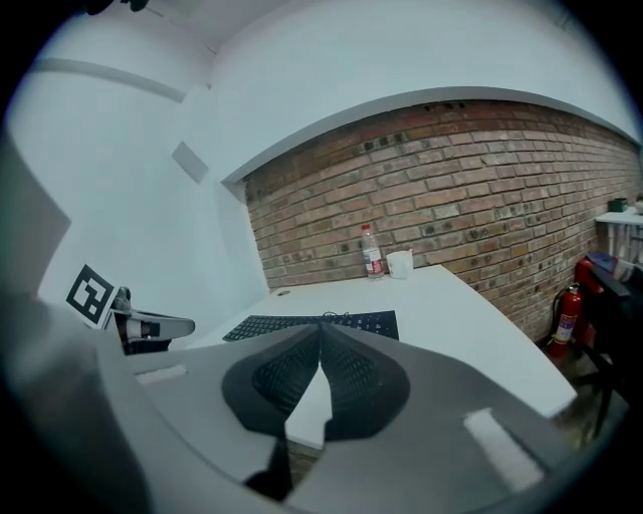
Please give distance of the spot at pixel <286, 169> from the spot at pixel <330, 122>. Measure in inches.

Around 12.2 inches.

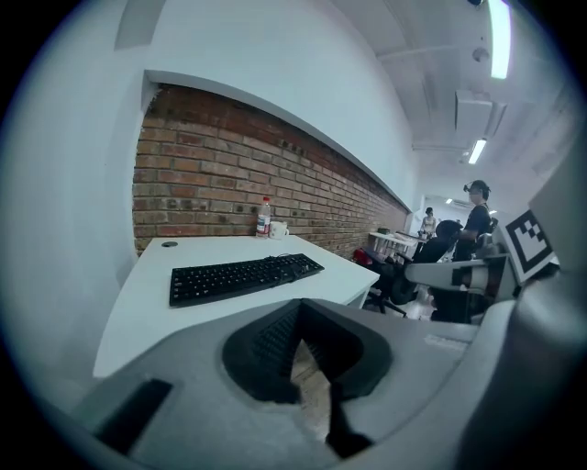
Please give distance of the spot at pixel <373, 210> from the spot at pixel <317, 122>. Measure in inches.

Around 57.8 inches.

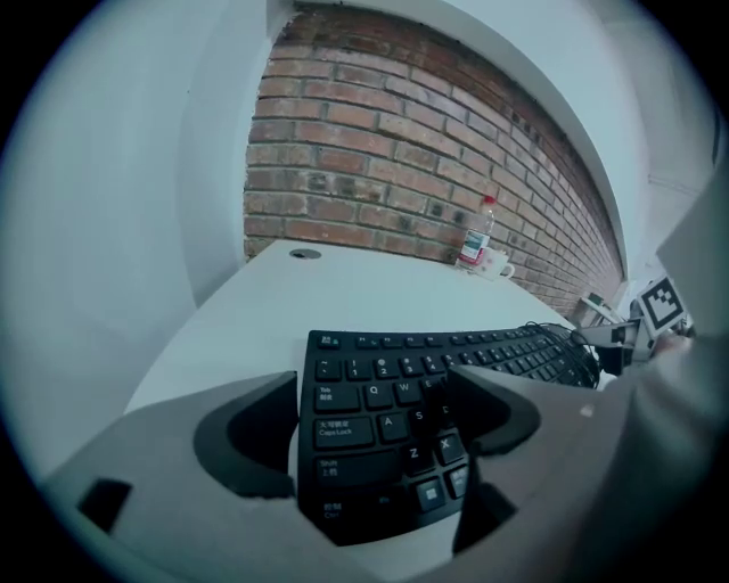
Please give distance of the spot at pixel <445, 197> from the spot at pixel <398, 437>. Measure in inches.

Around 20.3 inches.

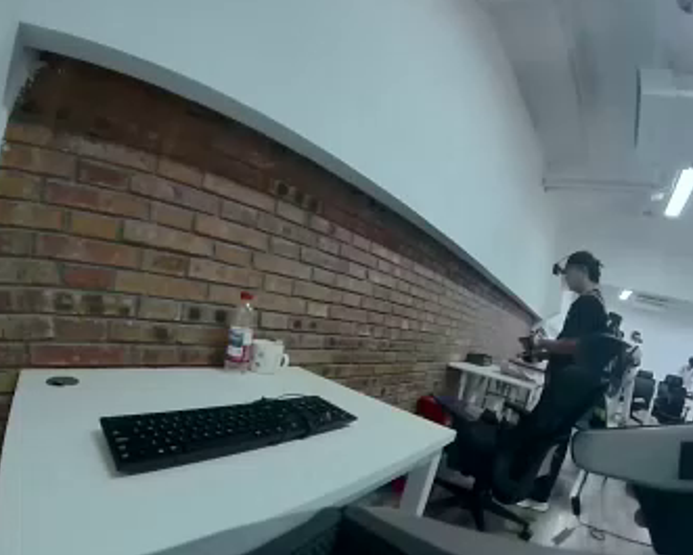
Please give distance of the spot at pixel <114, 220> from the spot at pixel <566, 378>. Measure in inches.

Around 58.9 inches.

